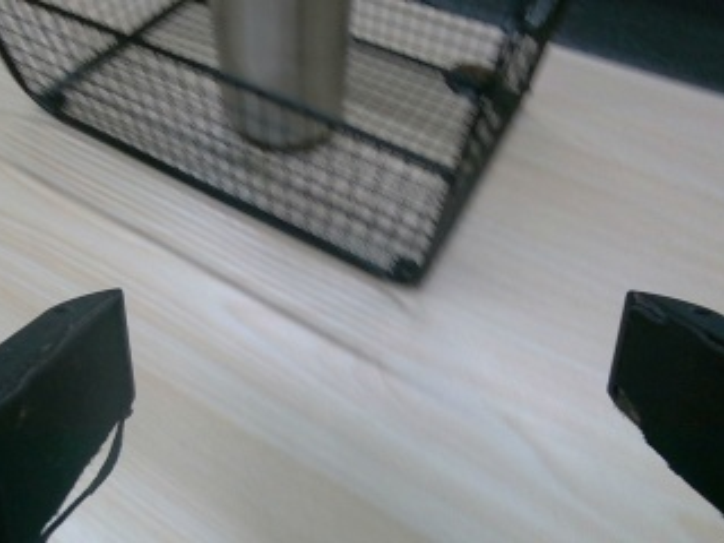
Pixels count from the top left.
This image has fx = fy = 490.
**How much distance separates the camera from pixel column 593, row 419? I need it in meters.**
Around 0.256 meters.

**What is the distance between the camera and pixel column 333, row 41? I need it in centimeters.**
Approximately 29.9 centimeters.

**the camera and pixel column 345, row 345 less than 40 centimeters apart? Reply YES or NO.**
YES

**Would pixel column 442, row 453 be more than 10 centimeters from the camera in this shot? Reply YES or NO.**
YES

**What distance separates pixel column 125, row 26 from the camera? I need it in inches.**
Close to 16.2 inches.

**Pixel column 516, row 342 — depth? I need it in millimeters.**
Roughly 276 millimeters.

